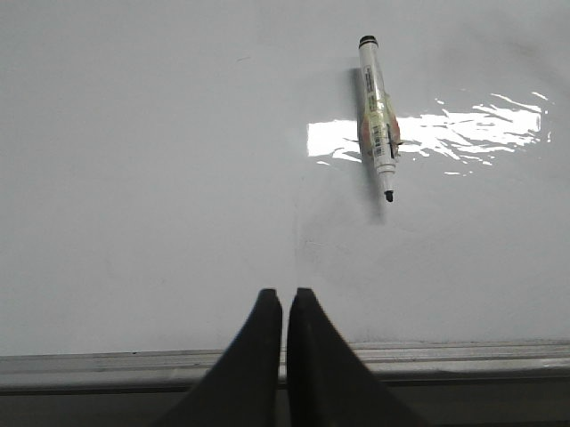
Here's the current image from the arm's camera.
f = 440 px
- depth of the point at [362, 373] (mm): 77
- d(the point at [432, 229], the marker at pixel [376, 116]) (mm): 91
- the point at [400, 57] → the point at [329, 183] length (mm): 134
- depth to the point at [432, 229] (mm): 317
- the point at [400, 57] vs the point at [544, 320] farther: point at [400, 57]
- the marker at pixel [376, 116] range from camera (mm): 321
